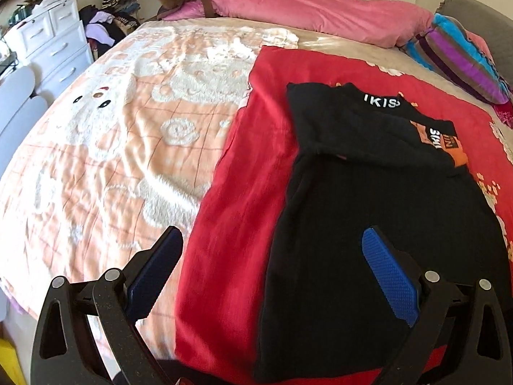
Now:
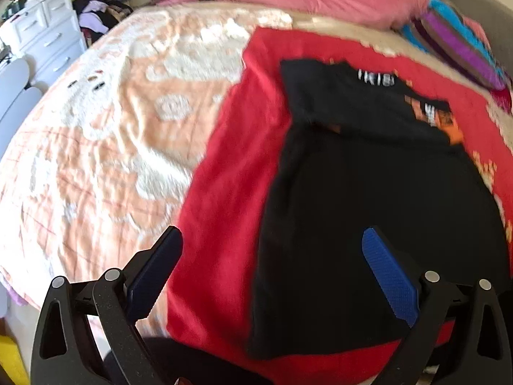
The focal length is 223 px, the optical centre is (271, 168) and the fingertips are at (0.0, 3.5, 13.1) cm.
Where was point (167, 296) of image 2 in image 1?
[175, 322]
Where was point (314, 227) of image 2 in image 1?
[319, 260]
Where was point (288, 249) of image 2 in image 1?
[295, 283]
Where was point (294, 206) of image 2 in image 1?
[301, 240]
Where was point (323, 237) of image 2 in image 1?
[328, 269]
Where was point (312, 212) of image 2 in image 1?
[318, 245]
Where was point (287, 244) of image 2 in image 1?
[293, 279]
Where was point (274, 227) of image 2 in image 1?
[281, 261]
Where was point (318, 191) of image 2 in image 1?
[324, 223]
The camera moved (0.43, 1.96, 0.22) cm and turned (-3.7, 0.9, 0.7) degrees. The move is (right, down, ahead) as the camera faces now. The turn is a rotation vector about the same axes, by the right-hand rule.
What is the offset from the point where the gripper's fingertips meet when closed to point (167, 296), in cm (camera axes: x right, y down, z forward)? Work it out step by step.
Match in image 1: (175, 322)
Lens distortion: too large to triangulate
Depth by eye ≈ 16.4 cm
Right of the camera ≈ -9.6 cm
Down from the camera ≈ 11.9 cm
Offset = (right, down, depth) - fingertips = (-9.6, 11.9, 16.4) - (0.0, 3.5, 13.1) = (-9.6, 8.4, 3.3) cm
Would the fingertips close on that exact spot? no
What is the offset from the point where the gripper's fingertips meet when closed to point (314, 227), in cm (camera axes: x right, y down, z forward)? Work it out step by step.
Match in image 1: (319, 260)
Lens distortion: too large to triangulate
Depth by eye ≈ 20.4 cm
Right of the camera ≈ 4.1 cm
Down from the camera ≈ 5.7 cm
Offset = (right, down, depth) - fingertips = (4.1, 5.7, 20.4) - (0.0, 3.5, 13.1) = (4.1, 2.2, 7.3) cm
Would the fingertips close on that exact spot? no
